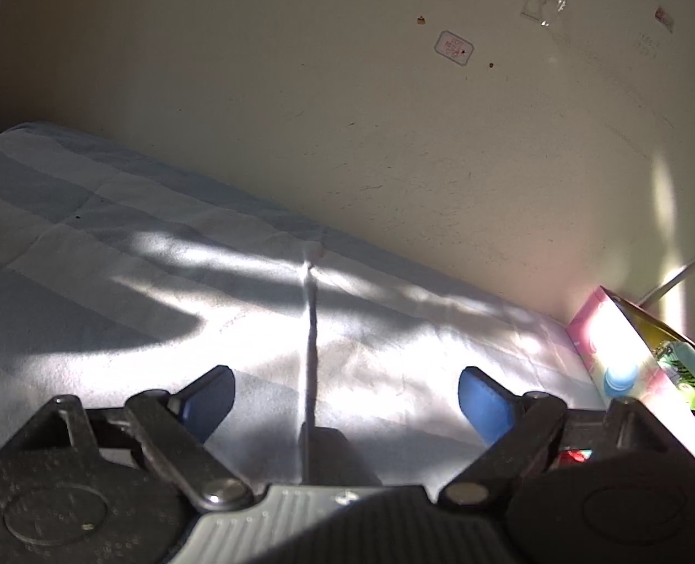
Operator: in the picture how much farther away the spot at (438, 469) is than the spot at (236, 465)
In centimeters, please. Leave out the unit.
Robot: 4
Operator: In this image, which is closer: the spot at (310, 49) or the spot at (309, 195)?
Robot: spot at (310, 49)
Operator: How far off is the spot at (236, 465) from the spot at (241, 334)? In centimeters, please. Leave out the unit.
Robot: 9
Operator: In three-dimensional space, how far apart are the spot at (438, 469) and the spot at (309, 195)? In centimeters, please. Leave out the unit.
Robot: 29
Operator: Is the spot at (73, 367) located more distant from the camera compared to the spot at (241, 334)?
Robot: no
